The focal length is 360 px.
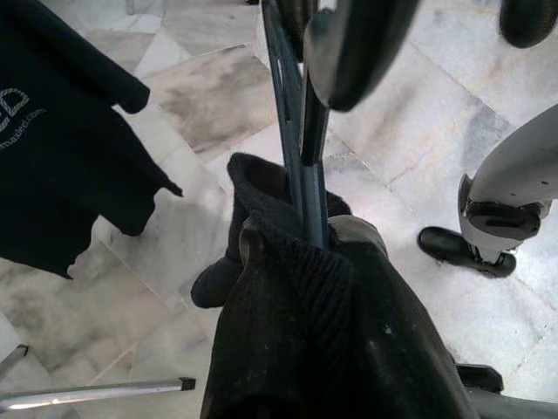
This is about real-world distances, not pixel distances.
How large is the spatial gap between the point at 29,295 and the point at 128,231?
0.38 m

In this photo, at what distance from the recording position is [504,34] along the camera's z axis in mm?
104

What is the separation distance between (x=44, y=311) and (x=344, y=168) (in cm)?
84.9

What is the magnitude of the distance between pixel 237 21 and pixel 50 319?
0.97 m

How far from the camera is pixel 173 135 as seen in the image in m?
0.98

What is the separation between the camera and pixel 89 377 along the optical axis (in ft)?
2.77

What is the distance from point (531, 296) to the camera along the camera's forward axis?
696 millimetres

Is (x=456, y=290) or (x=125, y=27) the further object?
(x=125, y=27)

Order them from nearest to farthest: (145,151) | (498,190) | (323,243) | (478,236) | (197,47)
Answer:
(323,243)
(498,190)
(478,236)
(145,151)
(197,47)

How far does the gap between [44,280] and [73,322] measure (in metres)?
0.15

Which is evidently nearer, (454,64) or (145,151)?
(145,151)

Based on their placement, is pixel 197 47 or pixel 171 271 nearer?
pixel 171 271

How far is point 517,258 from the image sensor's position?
0.72m

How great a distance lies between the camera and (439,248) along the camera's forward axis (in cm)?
74.1

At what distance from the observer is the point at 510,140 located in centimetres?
34.1

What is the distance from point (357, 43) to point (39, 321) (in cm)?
110.4

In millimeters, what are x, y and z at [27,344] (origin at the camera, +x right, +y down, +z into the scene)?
(-646, 343, 896)

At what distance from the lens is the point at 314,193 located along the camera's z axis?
78 millimetres

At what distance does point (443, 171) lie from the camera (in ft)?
2.64

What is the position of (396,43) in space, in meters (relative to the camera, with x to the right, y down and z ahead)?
(0.021, -0.031, 0.065)

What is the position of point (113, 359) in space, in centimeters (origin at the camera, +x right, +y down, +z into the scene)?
(-40.2, 35.9, 84.5)

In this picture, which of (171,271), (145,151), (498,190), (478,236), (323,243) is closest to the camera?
(323,243)

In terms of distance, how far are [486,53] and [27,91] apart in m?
0.97
